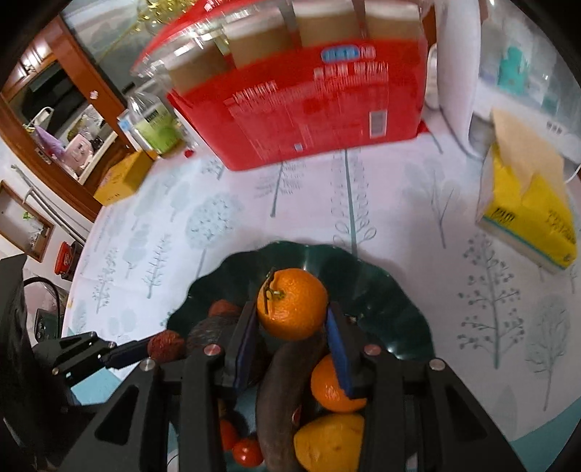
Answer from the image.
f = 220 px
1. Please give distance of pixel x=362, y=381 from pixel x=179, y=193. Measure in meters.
0.352 m
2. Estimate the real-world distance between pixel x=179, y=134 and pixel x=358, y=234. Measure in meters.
0.384 m
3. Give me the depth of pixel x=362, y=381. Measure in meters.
0.066 m
